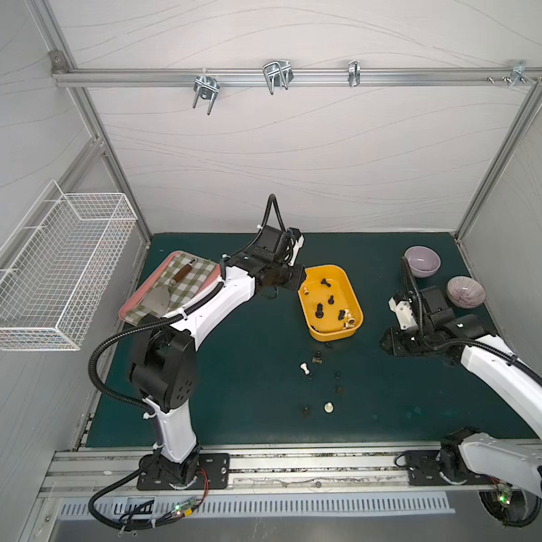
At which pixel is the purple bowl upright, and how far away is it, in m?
(422, 262), 1.120 m
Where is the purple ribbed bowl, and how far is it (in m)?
(464, 292), 1.055 m
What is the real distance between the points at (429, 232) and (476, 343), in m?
0.78
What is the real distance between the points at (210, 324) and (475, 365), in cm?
44.1
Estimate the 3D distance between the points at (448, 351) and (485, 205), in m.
0.75
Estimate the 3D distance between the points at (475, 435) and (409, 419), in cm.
19.3
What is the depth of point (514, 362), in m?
0.51
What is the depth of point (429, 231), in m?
1.26
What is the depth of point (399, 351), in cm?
72.5
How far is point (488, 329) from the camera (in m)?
0.57
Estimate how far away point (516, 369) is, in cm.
49.8
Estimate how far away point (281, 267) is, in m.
0.77
